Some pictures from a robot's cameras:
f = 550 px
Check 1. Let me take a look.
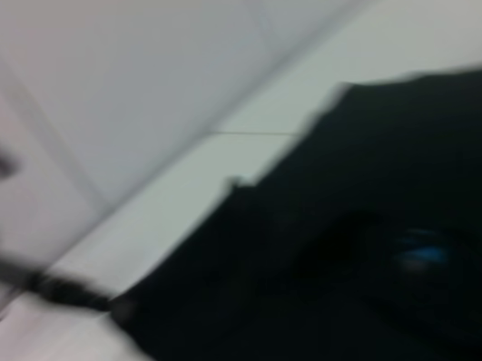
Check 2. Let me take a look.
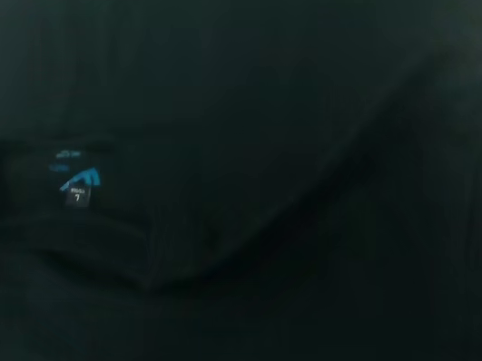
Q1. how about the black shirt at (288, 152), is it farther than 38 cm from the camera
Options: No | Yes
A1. No

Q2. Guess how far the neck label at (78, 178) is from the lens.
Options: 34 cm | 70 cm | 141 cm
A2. 34 cm

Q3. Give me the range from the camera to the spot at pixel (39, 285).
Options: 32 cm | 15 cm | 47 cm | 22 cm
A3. 32 cm

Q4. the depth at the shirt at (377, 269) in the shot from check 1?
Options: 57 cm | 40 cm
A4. 40 cm

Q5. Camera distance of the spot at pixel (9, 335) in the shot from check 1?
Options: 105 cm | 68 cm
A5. 68 cm

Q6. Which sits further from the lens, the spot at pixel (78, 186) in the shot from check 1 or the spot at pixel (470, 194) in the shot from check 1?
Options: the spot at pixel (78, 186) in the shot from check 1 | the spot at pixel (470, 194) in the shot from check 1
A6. the spot at pixel (78, 186) in the shot from check 1

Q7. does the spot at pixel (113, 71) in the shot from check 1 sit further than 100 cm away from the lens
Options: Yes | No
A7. No

